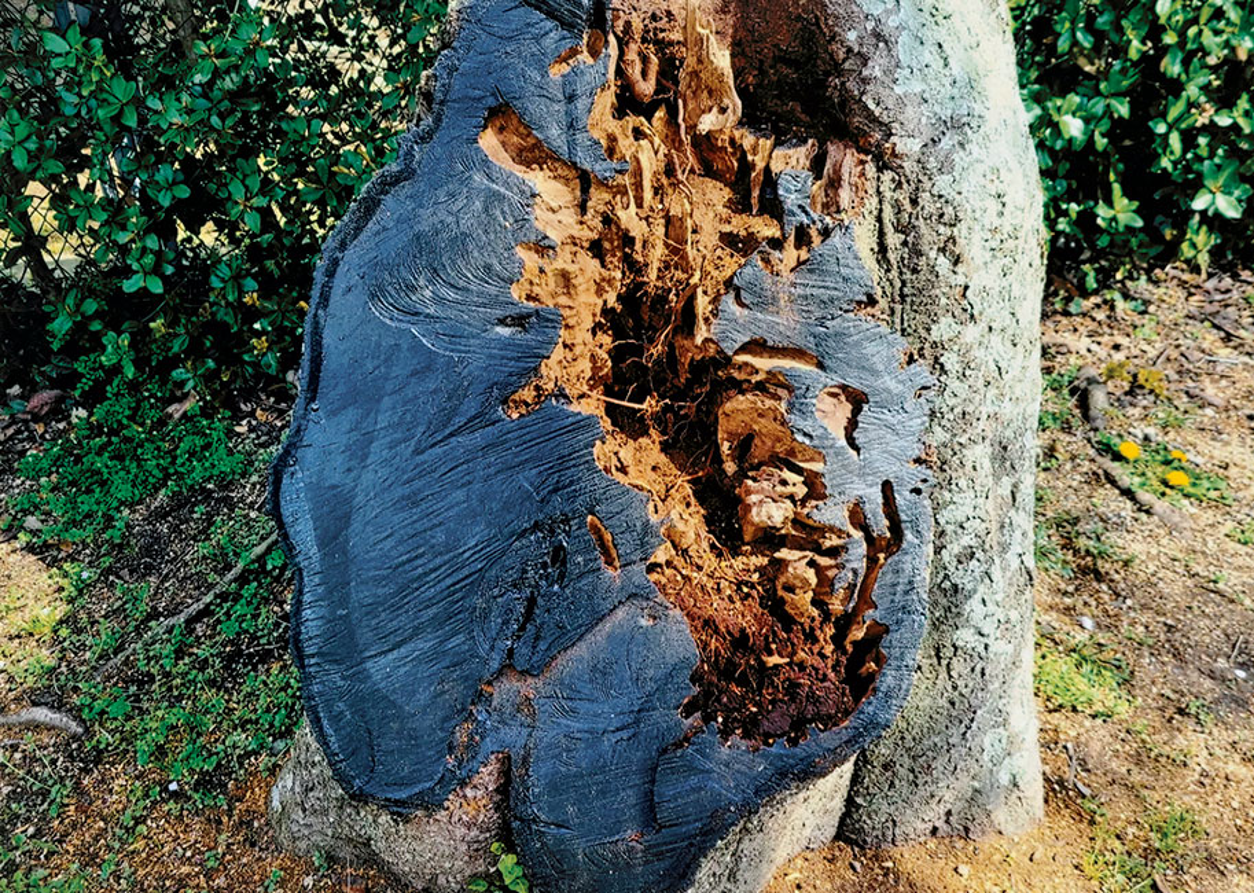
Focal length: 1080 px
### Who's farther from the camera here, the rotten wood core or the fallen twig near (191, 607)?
fallen twig

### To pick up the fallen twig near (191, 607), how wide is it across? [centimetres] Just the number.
1.6

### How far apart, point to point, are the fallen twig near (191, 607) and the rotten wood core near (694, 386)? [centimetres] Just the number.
72.1

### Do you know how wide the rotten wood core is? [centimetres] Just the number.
21.8

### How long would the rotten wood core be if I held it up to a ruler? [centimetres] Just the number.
52.4

